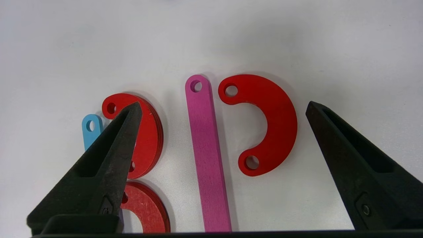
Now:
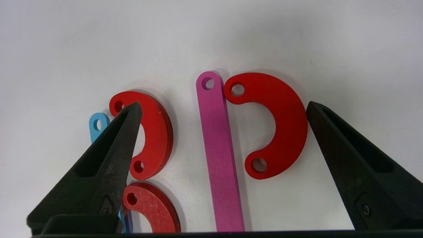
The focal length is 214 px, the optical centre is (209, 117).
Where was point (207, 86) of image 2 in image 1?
[196, 88]
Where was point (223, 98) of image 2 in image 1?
[210, 99]
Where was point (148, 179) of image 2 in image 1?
[139, 179]
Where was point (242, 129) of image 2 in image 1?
[228, 129]
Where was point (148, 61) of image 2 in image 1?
[140, 65]
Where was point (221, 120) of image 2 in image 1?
[208, 120]
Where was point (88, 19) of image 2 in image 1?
[82, 24]
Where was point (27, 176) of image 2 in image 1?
[18, 177]
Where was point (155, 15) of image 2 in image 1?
[147, 20]
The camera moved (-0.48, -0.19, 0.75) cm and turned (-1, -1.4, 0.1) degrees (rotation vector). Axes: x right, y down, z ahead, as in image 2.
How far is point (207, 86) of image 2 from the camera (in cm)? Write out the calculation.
Same point in image 1: (196, 88)
Lens distortion: small
With the camera's turn undone = (196, 88) rotated by (1, 1.4, -0.1) degrees = (201, 84)
Disparity in x = 201 - 207 = -6 px, too small to triangulate
Depth by eye ≈ 15.3 cm
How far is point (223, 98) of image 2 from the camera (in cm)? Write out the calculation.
Same point in image 1: (210, 99)
Lens distortion: small
With the camera's turn undone = (210, 99) rotated by (1, 1.4, -0.1) degrees = (215, 95)
Disparity in x = 215 - 223 = -8 px, too small to triangulate
Depth by eye ≈ 14.4 cm
